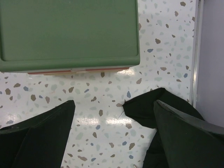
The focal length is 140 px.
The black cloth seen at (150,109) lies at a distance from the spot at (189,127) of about 0.35m.
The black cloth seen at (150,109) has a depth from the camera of 0.43m.
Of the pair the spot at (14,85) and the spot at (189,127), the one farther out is the spot at (14,85).
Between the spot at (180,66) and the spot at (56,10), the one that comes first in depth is the spot at (56,10).
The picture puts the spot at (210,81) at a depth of 0.44m.
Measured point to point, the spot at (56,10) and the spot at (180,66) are 0.40m apart.
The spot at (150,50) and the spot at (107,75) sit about 0.16m from each other.
